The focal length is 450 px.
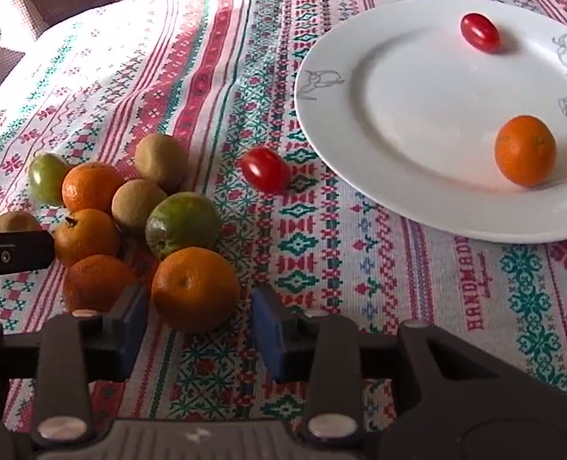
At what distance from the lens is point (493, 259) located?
0.563ft

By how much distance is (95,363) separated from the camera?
88mm

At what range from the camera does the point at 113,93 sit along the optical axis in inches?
11.84

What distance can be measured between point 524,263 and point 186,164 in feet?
0.544

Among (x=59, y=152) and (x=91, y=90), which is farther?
(x=91, y=90)

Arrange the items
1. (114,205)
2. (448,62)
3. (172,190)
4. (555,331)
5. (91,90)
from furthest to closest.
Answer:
(91,90), (448,62), (172,190), (114,205), (555,331)

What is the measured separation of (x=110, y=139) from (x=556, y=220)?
247mm

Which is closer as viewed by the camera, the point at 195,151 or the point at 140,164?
the point at 140,164

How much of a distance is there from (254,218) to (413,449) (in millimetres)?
159

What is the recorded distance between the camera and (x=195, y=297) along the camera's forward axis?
16.1cm

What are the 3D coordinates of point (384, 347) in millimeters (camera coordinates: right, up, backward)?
(22, -25, -94)

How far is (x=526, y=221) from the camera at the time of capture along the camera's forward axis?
169 mm

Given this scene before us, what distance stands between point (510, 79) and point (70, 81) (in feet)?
1.057

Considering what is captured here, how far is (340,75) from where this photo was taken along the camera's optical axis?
0.248 m

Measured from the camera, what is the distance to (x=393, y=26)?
0.274 m

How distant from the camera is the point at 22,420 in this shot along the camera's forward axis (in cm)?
15.3

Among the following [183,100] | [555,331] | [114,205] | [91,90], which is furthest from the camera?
[91,90]

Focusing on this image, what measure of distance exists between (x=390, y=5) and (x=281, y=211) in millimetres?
180

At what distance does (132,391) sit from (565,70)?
0.287m

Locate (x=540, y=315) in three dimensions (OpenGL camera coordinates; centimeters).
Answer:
(10.0, -3.4, -15.6)

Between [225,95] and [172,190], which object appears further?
[225,95]

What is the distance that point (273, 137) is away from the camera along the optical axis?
24.4cm

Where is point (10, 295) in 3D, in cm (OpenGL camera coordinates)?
(-13.4, -3.6, -19.9)
